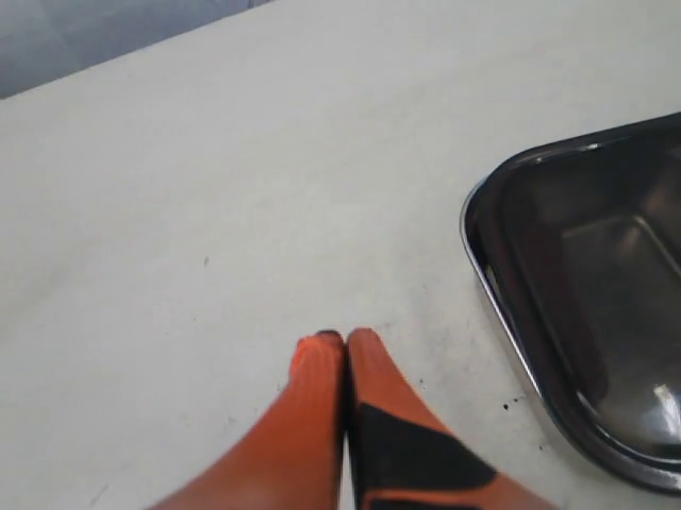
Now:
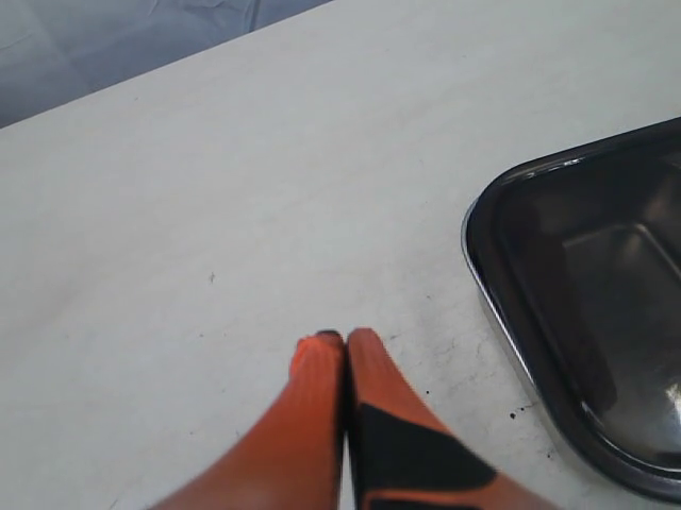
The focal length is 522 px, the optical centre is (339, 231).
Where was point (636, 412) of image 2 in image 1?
[630, 405]
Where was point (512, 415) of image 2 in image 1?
[505, 407]
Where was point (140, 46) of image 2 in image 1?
[135, 22]
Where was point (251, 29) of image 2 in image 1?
[250, 5]
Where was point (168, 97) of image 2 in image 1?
[163, 75]
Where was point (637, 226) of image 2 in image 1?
[636, 219]
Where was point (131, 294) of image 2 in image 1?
[122, 276]
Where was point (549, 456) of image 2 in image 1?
[541, 448]
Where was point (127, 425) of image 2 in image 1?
[116, 408]
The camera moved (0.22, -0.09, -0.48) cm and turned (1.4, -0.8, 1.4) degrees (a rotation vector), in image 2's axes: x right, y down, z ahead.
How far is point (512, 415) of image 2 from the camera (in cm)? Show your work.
In image 1: (505, 407)
Lens distortion: small
With the camera's turn undone = (505, 407) rotated by (-1.4, 0.8, -1.4) degrees = (519, 418)
Shift in x = 519 - 512 = 7 px, too small to triangulate
Depth by eye ≈ 25.9 cm
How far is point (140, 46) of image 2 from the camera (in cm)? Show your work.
In image 1: (135, 22)
Lens distortion: small
With the camera's turn undone = (135, 22) rotated by (-1.4, 0.8, -1.4) degrees = (140, 43)
Shift in y = 43 - 46 = -3 px, too small to triangulate
Depth by eye ≈ 51.4 cm
